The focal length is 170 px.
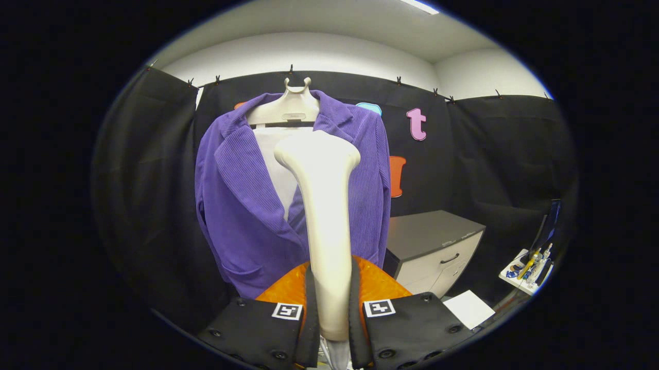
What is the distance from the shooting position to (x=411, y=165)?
1106 mm

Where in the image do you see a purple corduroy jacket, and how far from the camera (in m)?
[247, 206], 0.264 m

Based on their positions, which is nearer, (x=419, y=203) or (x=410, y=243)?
(x=410, y=243)

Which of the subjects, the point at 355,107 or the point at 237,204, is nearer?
the point at 237,204

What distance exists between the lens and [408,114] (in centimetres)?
103.7

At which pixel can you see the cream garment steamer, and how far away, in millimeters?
(325, 206), 117 millimeters

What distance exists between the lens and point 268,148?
30.0cm

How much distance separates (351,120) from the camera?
333mm

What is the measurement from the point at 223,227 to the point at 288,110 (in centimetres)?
31.2

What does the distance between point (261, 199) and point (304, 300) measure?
243 mm

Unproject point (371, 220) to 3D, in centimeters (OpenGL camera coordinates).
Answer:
(8.0, -6.9, -34.4)

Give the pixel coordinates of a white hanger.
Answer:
(285, 105)

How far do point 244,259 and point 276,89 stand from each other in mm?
1106

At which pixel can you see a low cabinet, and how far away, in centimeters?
(438, 247), 43.6 centimeters

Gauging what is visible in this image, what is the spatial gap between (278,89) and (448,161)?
1.435 metres

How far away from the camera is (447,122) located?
3.619 feet

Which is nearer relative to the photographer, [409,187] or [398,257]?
[398,257]

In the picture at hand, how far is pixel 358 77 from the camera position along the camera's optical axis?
942 mm

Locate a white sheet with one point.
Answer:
(469, 308)

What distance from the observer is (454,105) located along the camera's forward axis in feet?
3.457

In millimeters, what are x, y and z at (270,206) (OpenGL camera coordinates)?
(-115, -32, -291)

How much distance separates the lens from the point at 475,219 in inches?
40.07
